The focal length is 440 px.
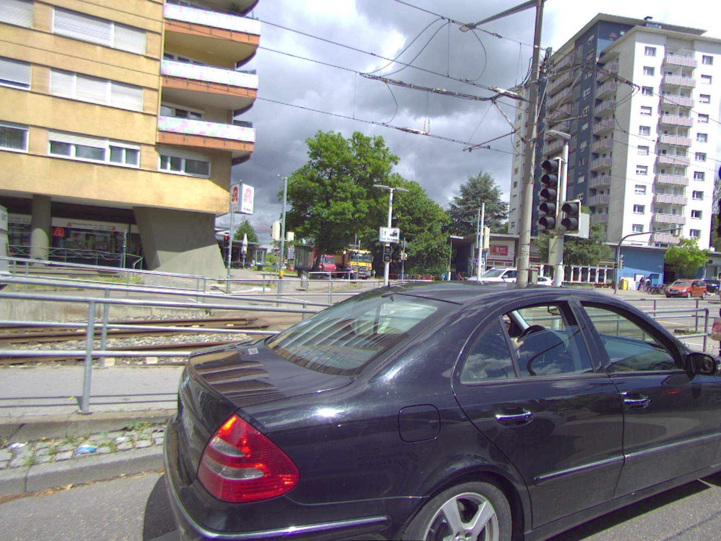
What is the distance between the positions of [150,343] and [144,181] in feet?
59.3

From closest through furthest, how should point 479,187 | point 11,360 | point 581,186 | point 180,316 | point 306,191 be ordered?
point 11,360, point 180,316, point 306,191, point 581,186, point 479,187

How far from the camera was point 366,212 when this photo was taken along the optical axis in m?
33.2

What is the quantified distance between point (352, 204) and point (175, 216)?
440 inches

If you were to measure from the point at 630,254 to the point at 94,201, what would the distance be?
62.1 metres

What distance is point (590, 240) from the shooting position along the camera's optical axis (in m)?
48.5

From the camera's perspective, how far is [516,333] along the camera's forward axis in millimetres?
3995

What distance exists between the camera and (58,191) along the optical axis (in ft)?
73.0

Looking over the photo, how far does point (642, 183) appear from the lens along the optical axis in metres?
63.0

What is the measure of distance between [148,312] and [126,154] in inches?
564

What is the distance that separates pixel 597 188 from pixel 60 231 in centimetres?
7035

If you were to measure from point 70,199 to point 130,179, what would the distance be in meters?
4.65

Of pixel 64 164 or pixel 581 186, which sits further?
pixel 581 186

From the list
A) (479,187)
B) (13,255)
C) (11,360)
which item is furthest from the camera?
(479,187)

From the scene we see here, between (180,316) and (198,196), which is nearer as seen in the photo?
(180,316)

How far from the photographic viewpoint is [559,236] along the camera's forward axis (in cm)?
866

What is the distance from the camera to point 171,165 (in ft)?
97.5

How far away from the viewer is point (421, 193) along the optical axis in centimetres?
6599

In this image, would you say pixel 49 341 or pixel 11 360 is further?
pixel 49 341

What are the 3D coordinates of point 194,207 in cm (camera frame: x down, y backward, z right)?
(-335, -2506, -909)

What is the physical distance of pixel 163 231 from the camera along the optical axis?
25.1 metres

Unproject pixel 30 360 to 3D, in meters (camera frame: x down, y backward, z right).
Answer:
(1.34, -7.14, -5.05)

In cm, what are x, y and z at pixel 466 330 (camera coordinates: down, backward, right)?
(44, -335, 82)
